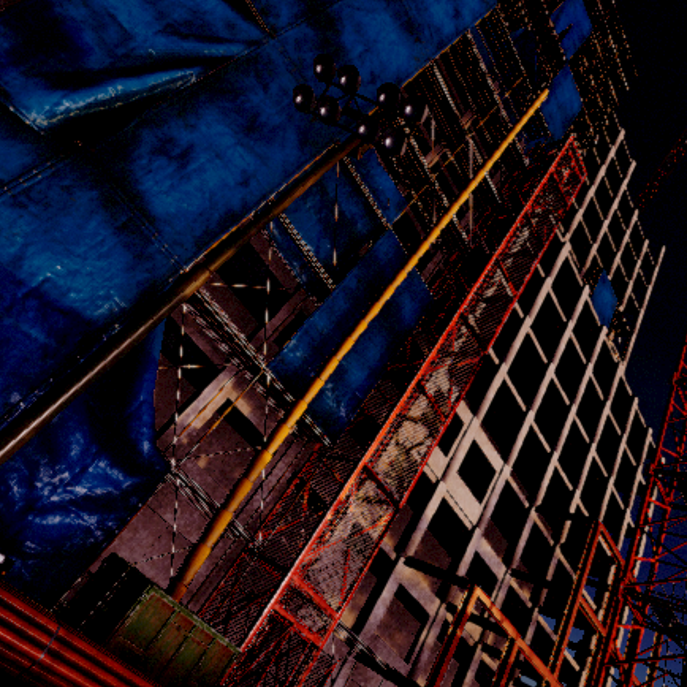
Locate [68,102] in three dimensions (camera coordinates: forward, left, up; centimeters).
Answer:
(1265, 679, 605)

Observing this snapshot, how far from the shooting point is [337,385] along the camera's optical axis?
18598 millimetres

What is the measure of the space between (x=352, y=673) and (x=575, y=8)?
169 ft

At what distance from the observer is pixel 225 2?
15.6 metres

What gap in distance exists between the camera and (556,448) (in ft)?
106

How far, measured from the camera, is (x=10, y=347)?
488 inches

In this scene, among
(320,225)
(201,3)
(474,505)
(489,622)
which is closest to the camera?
(201,3)

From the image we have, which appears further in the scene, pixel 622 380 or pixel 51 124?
pixel 622 380

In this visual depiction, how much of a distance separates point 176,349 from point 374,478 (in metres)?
8.54

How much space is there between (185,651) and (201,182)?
12.2m

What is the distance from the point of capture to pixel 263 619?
15.3 m

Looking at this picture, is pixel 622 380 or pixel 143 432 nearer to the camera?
pixel 143 432

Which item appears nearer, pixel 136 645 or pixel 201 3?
pixel 136 645

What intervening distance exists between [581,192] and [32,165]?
47926 mm

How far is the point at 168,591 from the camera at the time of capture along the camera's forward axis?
522 inches

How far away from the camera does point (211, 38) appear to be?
15.2 m

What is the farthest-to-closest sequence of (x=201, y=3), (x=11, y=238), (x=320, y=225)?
(x=320, y=225) → (x=201, y=3) → (x=11, y=238)

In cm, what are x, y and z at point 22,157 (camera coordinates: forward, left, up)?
(1248, 770, 455)

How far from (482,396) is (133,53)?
22.0 meters

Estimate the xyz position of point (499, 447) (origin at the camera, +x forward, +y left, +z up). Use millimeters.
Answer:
(35091, -10903, -7065)

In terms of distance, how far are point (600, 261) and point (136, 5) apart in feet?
166

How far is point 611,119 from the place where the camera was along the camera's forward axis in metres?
51.9

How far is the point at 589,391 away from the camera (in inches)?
1485
